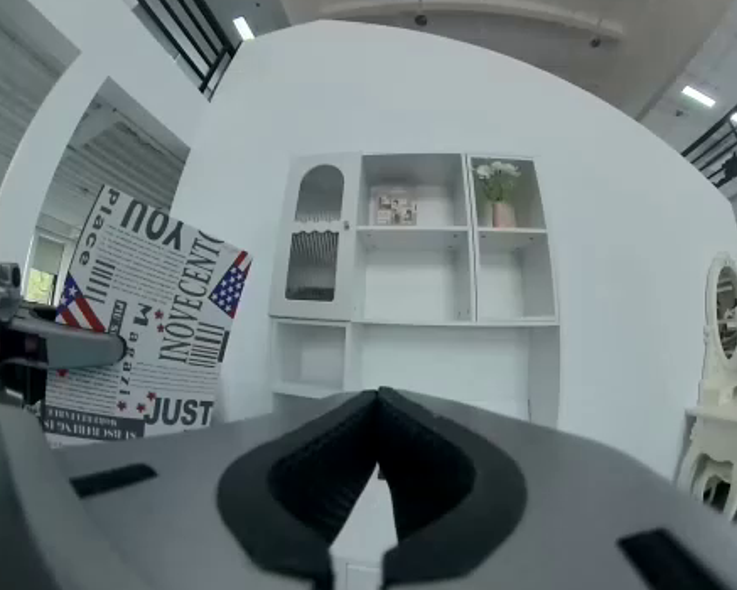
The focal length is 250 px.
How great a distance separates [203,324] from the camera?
23.9 cm

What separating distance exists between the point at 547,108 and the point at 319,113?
1311 mm

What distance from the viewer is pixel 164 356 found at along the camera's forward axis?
20.9 cm

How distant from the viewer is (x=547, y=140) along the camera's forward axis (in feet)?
3.259

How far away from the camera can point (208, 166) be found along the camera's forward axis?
1310 mm

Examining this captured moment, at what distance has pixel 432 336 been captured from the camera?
0.991 meters

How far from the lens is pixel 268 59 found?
1407 mm

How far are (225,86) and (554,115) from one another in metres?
2.283

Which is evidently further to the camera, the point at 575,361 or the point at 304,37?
the point at 304,37

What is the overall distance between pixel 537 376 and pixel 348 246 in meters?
0.847

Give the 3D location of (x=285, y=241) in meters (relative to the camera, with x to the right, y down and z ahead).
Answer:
(-0.297, -0.187, 0.875)

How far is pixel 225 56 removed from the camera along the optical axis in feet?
5.116

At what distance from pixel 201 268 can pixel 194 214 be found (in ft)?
4.566

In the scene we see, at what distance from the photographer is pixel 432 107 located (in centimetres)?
111.1

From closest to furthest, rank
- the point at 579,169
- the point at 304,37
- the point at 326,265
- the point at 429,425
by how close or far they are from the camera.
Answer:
1. the point at 429,425
2. the point at 326,265
3. the point at 579,169
4. the point at 304,37

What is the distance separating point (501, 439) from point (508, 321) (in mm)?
783

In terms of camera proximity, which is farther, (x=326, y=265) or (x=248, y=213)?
(x=248, y=213)

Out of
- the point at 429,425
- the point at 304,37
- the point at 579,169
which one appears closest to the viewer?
the point at 429,425

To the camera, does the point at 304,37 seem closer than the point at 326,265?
No

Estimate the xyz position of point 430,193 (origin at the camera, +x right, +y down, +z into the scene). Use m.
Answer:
(0.279, -0.454, 1.057)

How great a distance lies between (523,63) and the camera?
1096 millimetres

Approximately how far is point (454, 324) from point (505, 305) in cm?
35.2

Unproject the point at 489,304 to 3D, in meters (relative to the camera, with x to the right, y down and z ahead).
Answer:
(0.493, 0.044, 0.976)
